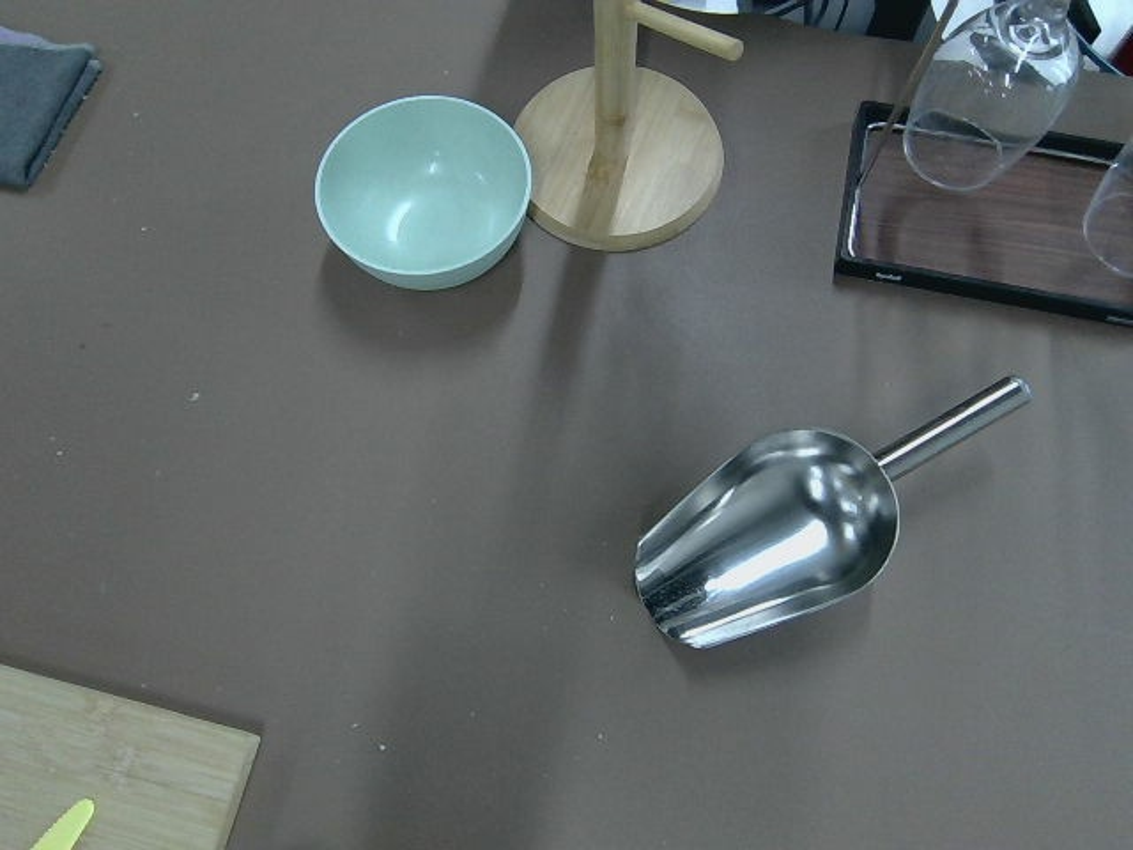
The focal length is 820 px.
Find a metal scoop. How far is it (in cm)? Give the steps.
Location: (769, 537)
Opposite edges: (811, 431), (867, 586)
Size in pixels = sqrt((867 - 811)^2 + (586 - 431)^2) = 165 px
Actual size ≈ 8.8 cm
Distance = focal length * actual size / size in pixels = 820 * 8.8 / 165 = 43.7 cm
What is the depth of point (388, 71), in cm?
60.7
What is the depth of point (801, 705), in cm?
44.3
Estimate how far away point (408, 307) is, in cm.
53.7
